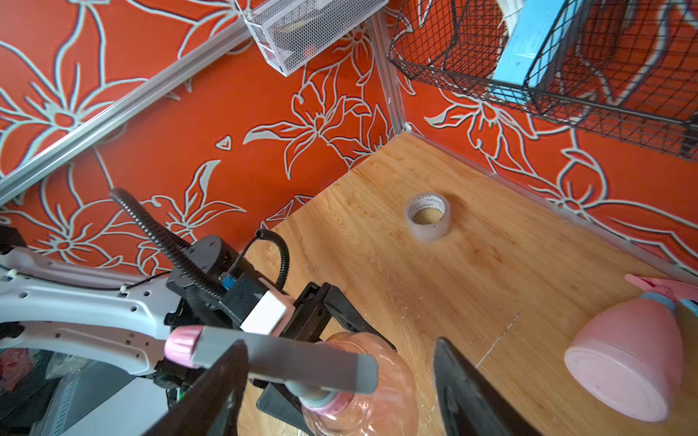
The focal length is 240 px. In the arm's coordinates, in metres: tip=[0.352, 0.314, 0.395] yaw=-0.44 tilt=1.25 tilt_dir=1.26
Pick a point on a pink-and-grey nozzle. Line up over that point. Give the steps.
Pink-and-grey nozzle: at (287, 364)
Going straight down, the gripper lands at: (352, 360)
Error right in the image ≈ -0.023 m
Error up in the image ≈ -0.002 m
Image right, in the arm's axes = (cos(yaw), sin(yaw)) = (cos(-0.44), sin(-0.44)) = (0.905, -0.426)
Image up, in the arm's axes = (-sin(yaw), cos(yaw)) = (0.426, 0.905)
Move = error right × image right + error up × image up = -0.023 × (0.905, -0.426) + (-0.002) × (0.426, 0.905) = (-0.022, 0.008) m
Goal = tip + move = (0.352, 0.314) + (-0.022, 0.008) = (0.330, 0.322) m
Length of the move = √((-0.022)² + 0.008²) = 0.023 m
Lined up to begin with (within 0.02 m)? 0.023 ≥ 0.02, so no
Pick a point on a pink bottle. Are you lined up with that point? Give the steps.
Pink bottle: at (622, 363)
Going straight down, the gripper lands at: (352, 360)
Error right in the image ≈ 0.214 m
Error up in the image ≈ 0.046 m
Image right, in the arm's axes = (cos(yaw), sin(yaw)) = (cos(-0.44), sin(-0.44)) = (0.905, -0.426)
Image up, in the arm's axes = (-sin(yaw), cos(yaw)) = (0.426, 0.905)
Move = error right × image right + error up × image up = 0.214 × (0.905, -0.426) + 0.046 × (0.426, 0.905) = (0.213, -0.050) m
Goal = tip + move = (0.352, 0.314) + (0.213, -0.050) = (0.565, 0.264) m
Length of the move = √(0.213² + (-0.050)²) = 0.219 m
Lined up (within 0.02 m)? 0.219 ≥ 0.02, so no
